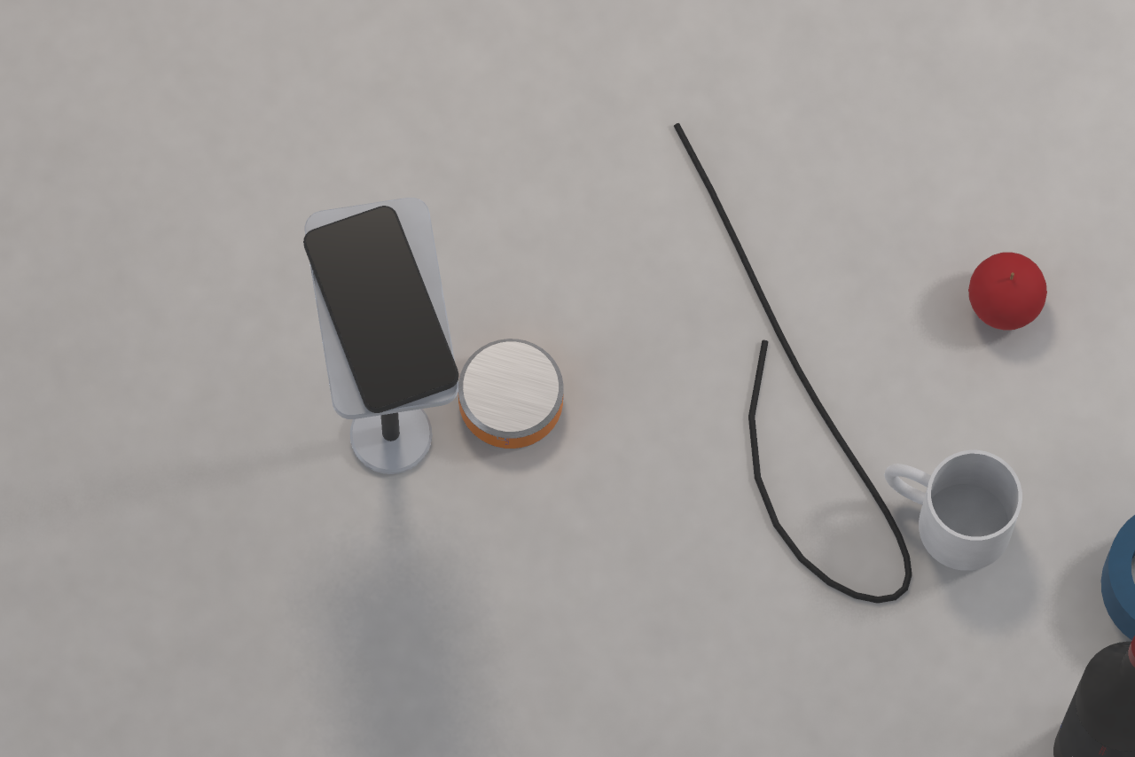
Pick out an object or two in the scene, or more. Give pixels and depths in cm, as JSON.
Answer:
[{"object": "can", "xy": [511, 394], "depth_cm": 365.9}, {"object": "phone", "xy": [380, 309], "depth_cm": 338.8}]

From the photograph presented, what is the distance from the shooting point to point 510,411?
3.654 metres

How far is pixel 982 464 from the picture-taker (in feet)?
11.882

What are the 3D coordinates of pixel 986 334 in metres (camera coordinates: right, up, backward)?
(0.342, 0.036, -3.718)

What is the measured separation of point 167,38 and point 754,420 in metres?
0.591

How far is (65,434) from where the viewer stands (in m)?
3.680

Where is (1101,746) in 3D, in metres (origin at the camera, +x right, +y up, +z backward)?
(0.405, -0.279, -3.454)

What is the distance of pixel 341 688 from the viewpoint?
361.2cm

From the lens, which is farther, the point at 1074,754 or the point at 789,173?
the point at 789,173

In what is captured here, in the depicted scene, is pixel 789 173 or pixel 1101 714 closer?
pixel 1101 714

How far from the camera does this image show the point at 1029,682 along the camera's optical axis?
3620 mm

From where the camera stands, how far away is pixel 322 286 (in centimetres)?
339.4

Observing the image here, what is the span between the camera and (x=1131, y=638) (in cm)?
363.0

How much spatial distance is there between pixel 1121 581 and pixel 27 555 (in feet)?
2.858

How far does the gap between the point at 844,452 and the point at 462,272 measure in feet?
1.138

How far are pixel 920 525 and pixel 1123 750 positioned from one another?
0.961ft

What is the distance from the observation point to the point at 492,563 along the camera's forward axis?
3.648m
